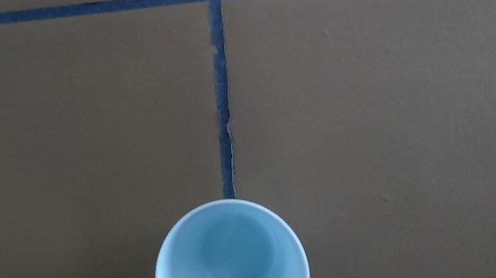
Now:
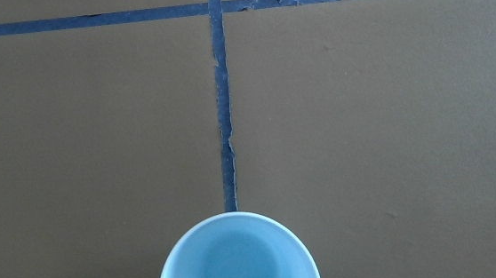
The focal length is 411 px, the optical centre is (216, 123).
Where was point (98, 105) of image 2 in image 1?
[100, 92]
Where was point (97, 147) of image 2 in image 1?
[100, 133]
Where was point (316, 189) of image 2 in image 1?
[312, 174]
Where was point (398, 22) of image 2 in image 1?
[397, 8]
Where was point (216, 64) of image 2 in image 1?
[215, 51]
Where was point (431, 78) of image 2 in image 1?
[428, 65]
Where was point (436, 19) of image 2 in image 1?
[435, 5]
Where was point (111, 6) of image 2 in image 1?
out of view
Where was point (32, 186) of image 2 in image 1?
[39, 170]
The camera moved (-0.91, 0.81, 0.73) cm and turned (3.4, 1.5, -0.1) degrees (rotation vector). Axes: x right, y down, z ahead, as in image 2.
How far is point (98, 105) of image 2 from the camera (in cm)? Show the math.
Same point in image 1: (100, 92)
Lens distortion: small
Corrected for the turn = (100, 92) rotated by (-3.4, -1.5, 0.1) degrees = (89, 116)
Shift in y = 116 - 105 = 11 px
Pixels from centre = 116 - 123 = -7 px
Depth = (focal length * move down - pixels from centre * move ahead) / shift = (411 * 0.81 - (-7) * 0.73) / 11 = (332.91 - (-5.11)) / 11 = 338.02 / 11 = 30.7 cm
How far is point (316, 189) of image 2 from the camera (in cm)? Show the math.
Same point in image 1: (312, 174)
Lens distortion: small
Corrected for the turn = (312, 174) rotated by (-3.4, -1.5, 0.1) degrees = (301, 199)
Shift in x = 301 - 316 = -15 px
Pixels from centre = 301 - 216 = 85 px
Depth = (focal length * move right - pixels from centre * move ahead) / shift = (411 * (-0.91) - 85 * 0.73) / (-15) = (-374.01 - 62.05) / (-15) = -436.06 / (-15) = 29.1 cm
